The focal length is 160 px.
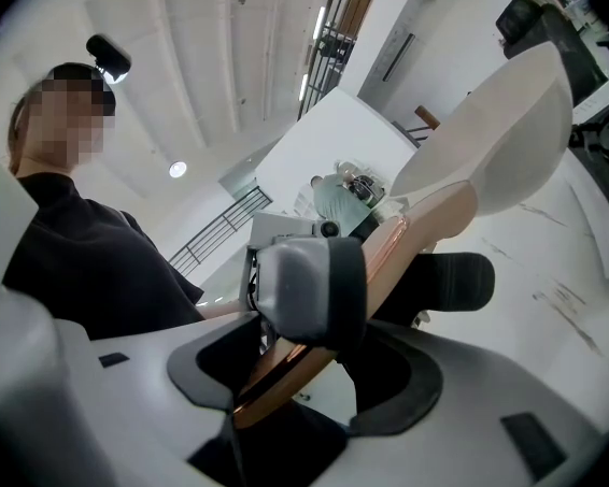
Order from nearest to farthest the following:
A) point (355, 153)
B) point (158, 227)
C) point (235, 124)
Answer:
point (355, 153) < point (158, 227) < point (235, 124)

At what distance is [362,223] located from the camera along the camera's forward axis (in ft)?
5.714

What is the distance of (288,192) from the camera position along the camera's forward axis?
387.2 centimetres

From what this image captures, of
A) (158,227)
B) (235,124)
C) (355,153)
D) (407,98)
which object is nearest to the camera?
(355,153)

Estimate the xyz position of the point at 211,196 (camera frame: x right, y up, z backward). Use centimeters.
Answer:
(-311.9, 156.5, -486.2)

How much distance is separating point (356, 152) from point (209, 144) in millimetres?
6018

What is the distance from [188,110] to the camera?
3338 millimetres

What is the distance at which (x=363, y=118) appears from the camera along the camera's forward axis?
1.463 metres

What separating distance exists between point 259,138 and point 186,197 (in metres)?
3.657

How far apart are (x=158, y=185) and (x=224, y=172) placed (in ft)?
7.988

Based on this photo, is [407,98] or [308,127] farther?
[407,98]

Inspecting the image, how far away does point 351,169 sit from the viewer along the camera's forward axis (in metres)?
1.966

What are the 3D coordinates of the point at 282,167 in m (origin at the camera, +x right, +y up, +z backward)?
(-0.477, 1.651, -3.278)

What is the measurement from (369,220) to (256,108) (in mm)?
6443

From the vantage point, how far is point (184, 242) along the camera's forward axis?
4.299m

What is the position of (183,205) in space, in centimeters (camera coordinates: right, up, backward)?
(-398.9, 120.7, -453.2)

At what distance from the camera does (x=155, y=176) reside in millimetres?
4187

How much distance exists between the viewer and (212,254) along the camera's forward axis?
4448mm

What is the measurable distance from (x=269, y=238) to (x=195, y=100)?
619.5cm

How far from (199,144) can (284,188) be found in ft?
13.755

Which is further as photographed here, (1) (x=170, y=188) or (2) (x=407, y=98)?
(1) (x=170, y=188)

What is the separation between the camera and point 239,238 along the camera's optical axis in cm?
472.9

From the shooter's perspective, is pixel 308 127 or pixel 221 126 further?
pixel 221 126
